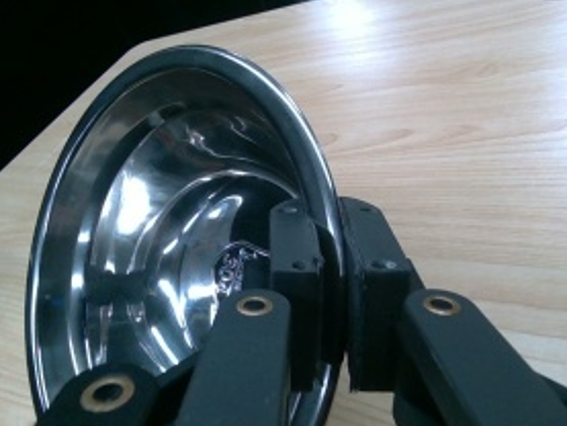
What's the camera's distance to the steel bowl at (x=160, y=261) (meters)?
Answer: 0.189 m
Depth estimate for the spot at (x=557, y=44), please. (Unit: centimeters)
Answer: 27.3 cm
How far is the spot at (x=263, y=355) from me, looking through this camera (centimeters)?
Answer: 6.2 cm
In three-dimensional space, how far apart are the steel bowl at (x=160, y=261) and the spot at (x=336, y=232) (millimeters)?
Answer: 117 mm
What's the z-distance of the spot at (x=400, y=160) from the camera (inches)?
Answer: 10.1 in
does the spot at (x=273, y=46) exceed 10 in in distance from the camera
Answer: yes
